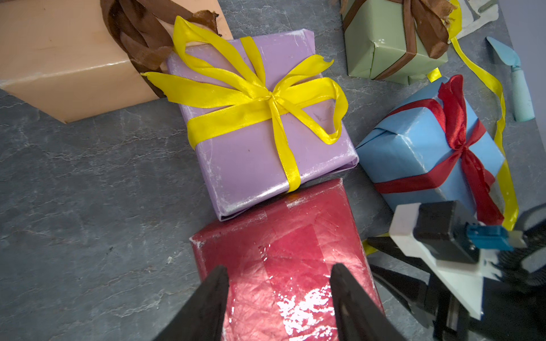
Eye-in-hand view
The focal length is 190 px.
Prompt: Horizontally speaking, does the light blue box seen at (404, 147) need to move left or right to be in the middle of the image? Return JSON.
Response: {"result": "left"}

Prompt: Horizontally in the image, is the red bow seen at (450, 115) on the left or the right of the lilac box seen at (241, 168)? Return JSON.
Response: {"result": "right"}

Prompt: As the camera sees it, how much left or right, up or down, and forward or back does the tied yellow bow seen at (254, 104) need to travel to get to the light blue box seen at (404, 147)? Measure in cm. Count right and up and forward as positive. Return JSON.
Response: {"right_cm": 15.7, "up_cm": -2.7, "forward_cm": 5.1}

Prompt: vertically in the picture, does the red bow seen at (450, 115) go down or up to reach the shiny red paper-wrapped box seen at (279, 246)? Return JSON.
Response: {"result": "down"}

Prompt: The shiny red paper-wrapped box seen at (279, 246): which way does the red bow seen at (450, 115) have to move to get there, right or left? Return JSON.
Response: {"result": "left"}

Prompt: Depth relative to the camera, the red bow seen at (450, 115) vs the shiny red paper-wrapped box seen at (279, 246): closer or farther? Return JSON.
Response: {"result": "farther"}

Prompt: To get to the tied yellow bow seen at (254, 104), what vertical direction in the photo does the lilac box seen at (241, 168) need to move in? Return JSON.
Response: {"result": "up"}

